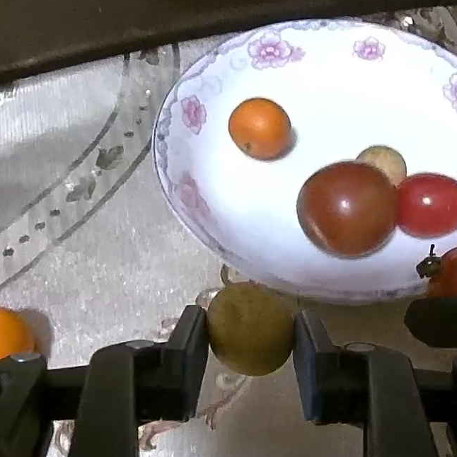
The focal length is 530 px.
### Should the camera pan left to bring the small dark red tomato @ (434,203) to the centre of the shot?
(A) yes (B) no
(B)

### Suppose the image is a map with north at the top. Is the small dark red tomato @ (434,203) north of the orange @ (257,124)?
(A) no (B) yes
(A)

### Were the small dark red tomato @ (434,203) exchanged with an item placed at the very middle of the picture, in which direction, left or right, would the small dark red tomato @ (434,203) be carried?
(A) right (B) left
(B)

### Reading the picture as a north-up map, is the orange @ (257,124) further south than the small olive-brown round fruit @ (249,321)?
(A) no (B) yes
(A)

